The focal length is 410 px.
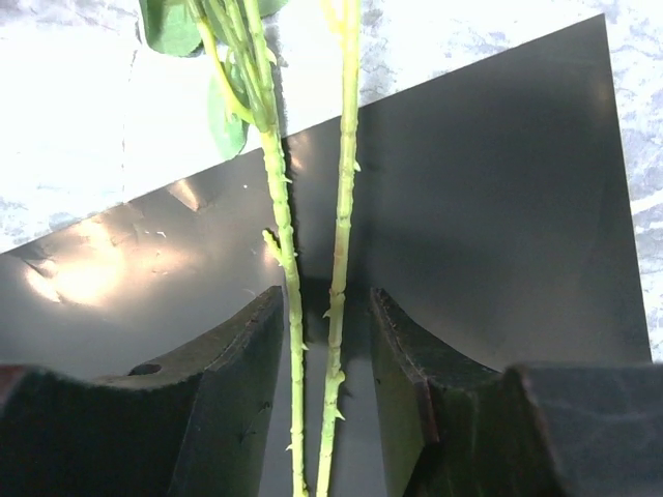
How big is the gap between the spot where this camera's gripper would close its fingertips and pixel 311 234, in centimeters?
2.3

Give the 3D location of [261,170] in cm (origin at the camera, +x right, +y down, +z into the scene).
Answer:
(-2.8, -2.7, 14.4)

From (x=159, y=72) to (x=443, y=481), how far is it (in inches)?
5.63

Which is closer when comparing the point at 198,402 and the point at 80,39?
the point at 198,402

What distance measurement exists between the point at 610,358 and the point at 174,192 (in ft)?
0.595

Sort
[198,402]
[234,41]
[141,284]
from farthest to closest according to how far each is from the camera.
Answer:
[141,284] → [234,41] → [198,402]

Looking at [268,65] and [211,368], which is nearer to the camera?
[211,368]

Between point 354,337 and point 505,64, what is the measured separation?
0.110 metres

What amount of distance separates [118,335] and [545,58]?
19.0 cm

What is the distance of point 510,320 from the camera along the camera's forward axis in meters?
0.157

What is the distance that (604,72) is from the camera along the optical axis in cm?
12.9

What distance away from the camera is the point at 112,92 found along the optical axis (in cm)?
13.9

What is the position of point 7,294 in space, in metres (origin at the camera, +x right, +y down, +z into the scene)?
(-0.137, 0.020, 0.166)

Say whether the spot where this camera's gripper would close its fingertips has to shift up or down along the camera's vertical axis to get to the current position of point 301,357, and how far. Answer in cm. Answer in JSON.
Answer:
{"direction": "down", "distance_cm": 2.7}

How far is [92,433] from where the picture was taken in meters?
0.042

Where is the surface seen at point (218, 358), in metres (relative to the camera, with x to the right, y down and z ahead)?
(-0.025, 0.023, 0.082)

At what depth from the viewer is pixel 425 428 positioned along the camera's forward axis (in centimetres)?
5.1

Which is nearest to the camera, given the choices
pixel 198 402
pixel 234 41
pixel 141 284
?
pixel 198 402

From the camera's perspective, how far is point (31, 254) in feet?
0.525

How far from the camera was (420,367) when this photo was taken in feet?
0.252

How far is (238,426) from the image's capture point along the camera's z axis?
0.282 feet

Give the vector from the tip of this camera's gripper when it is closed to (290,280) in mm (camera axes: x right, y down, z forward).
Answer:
(-13, -6, 2)

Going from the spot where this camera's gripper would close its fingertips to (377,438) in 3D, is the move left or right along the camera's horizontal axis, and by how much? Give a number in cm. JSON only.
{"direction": "right", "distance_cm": 2.2}

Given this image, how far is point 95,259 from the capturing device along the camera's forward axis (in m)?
0.159

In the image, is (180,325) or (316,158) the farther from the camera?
(180,325)

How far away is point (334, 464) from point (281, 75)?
0.164m
